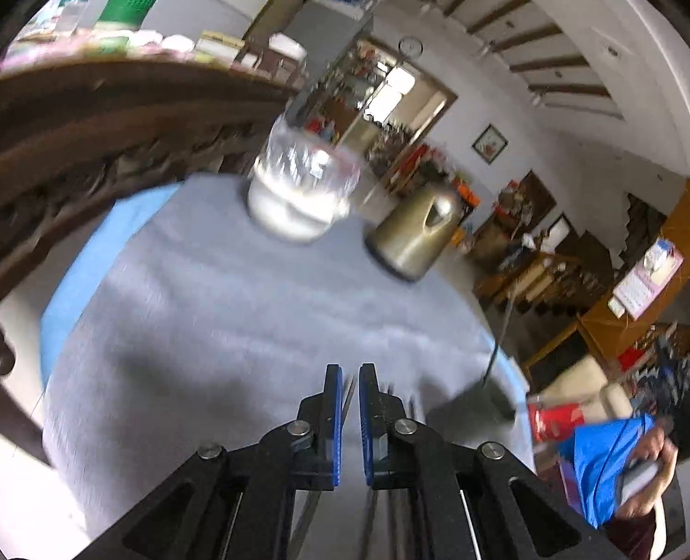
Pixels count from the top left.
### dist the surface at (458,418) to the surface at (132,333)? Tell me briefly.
It comes to 36.9 cm.

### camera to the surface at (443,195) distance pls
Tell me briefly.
Its depth is about 53.8 cm.

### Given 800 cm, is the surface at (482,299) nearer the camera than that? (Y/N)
Y

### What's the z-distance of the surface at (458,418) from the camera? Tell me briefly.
It's 30.0 cm away.

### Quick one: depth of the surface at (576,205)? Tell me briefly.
Somewhere near 405.9 cm.

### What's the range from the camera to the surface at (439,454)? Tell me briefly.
Its depth is about 6.3 cm.

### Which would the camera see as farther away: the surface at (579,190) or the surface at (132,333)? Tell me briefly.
That's the surface at (579,190).

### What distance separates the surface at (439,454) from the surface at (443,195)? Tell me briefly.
Approximately 55.2 cm.

